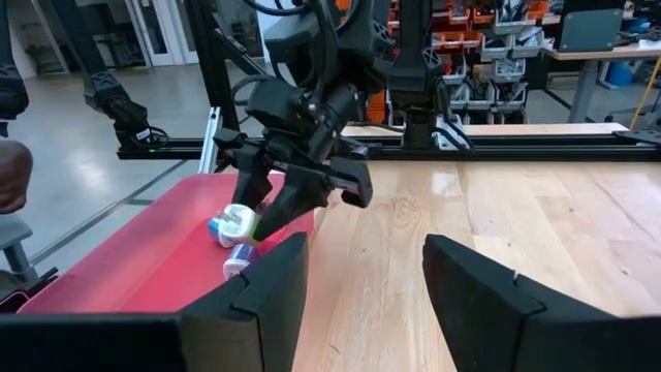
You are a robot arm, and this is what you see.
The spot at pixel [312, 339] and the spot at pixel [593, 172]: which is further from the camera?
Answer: The spot at pixel [593, 172].
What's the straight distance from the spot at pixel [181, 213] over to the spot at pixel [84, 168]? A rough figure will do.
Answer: 3145 mm.
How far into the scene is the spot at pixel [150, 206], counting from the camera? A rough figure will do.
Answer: 390 mm.
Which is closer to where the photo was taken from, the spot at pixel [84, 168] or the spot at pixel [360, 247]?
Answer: The spot at pixel [360, 247].
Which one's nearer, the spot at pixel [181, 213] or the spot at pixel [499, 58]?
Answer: The spot at pixel [181, 213].
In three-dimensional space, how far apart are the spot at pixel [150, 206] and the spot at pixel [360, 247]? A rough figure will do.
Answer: 252 mm.
